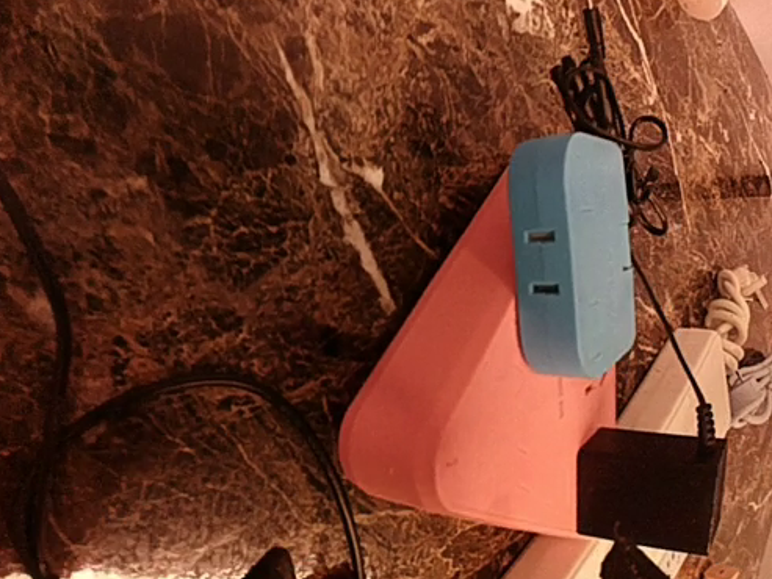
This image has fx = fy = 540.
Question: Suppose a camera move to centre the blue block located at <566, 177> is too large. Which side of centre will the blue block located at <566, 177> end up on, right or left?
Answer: left

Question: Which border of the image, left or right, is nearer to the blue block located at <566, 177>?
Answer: right

